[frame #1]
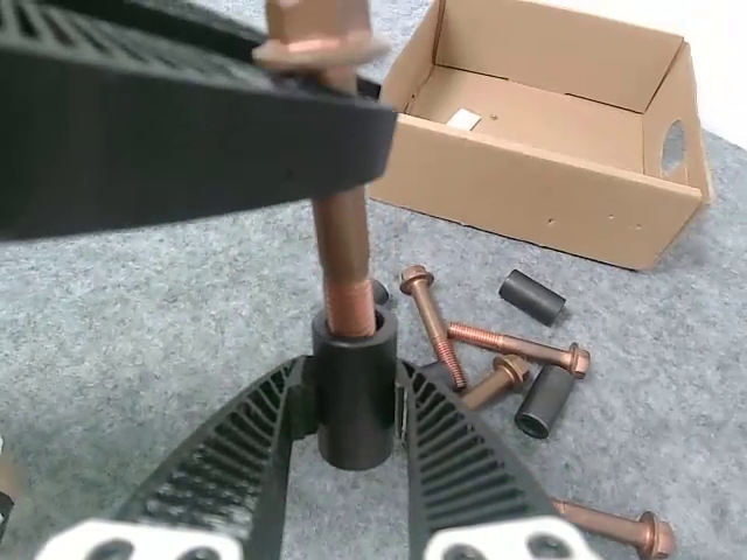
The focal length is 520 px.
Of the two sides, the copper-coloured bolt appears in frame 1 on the right.
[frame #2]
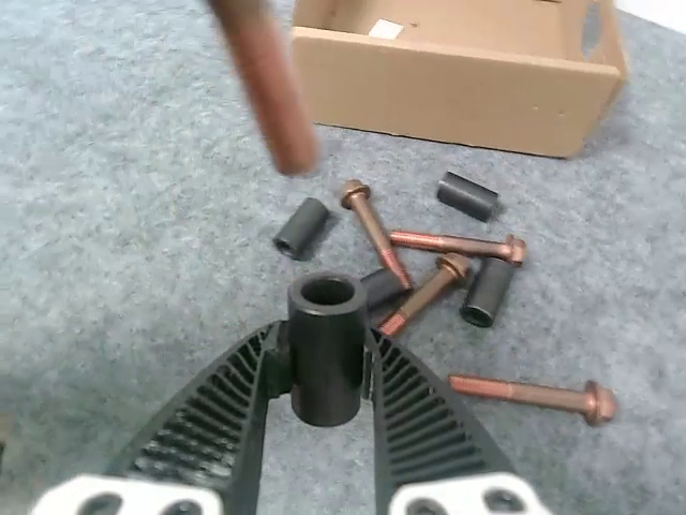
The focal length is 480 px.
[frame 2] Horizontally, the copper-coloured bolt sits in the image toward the right.
